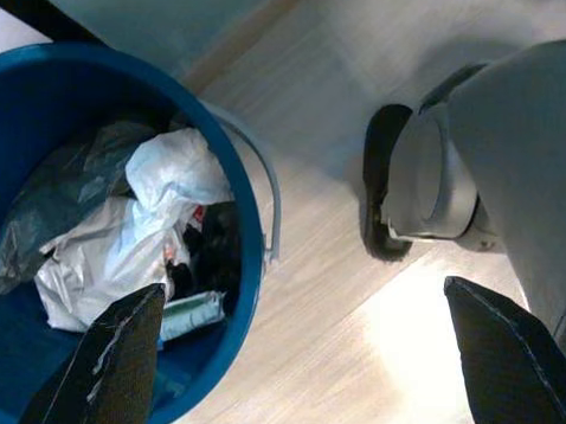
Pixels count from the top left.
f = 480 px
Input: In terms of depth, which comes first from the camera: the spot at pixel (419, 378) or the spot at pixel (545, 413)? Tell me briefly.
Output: the spot at pixel (545, 413)
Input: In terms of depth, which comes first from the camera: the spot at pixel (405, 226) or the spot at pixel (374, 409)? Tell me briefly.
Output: the spot at pixel (405, 226)
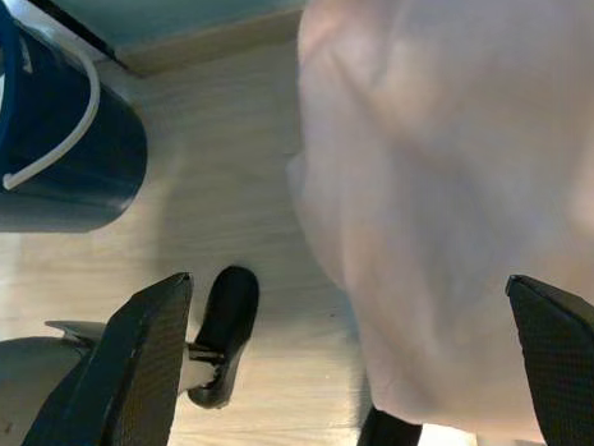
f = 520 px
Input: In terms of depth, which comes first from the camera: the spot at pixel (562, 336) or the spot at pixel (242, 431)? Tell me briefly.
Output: the spot at pixel (562, 336)
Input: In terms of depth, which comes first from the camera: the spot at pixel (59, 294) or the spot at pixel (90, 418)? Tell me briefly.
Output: the spot at pixel (90, 418)
